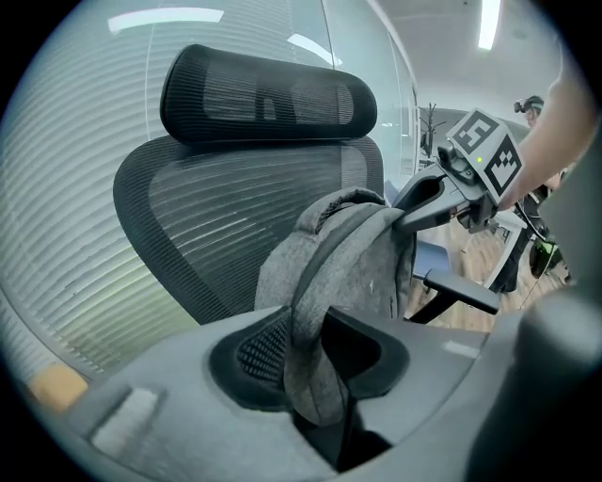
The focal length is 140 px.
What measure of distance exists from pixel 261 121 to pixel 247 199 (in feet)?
0.383

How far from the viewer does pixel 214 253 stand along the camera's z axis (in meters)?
0.195

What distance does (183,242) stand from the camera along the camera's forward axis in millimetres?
160

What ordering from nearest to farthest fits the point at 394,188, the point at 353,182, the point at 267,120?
1. the point at 267,120
2. the point at 353,182
3. the point at 394,188

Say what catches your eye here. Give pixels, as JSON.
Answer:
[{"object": "mesh chair", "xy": [227, 202]}, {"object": "grey bag", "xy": [353, 259]}]

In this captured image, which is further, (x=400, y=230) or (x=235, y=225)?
(x=235, y=225)

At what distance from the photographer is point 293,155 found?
23.6 centimetres

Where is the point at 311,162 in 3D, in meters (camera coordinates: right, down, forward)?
(0.020, -0.155, 0.264)

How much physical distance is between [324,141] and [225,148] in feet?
0.651

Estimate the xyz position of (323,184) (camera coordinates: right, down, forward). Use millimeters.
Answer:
(46, -120, 296)

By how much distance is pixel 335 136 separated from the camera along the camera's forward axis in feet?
0.815

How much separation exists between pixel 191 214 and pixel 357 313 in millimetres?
214

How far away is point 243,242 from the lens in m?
0.221

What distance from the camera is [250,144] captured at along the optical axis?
7.30 inches

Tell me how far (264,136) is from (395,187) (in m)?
0.935

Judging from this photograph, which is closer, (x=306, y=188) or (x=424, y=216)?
(x=424, y=216)

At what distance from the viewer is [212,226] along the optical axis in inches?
7.16

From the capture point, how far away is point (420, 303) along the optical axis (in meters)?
0.874
